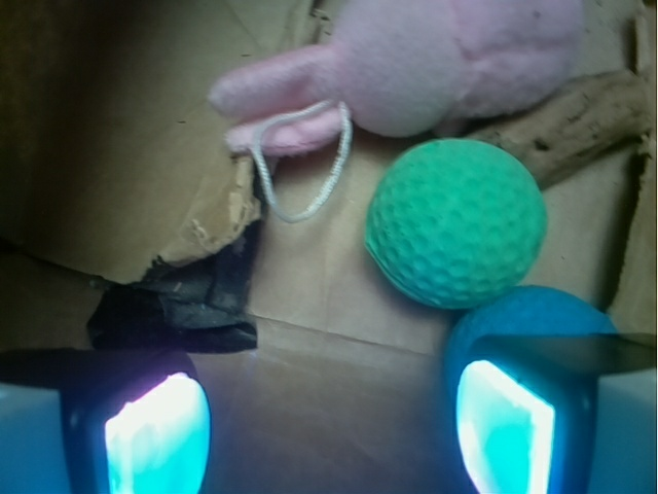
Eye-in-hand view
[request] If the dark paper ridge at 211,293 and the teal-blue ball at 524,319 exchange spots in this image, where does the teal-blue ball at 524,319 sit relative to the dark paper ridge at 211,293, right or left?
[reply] left
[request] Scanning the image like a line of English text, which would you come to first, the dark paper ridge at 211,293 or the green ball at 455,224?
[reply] the dark paper ridge
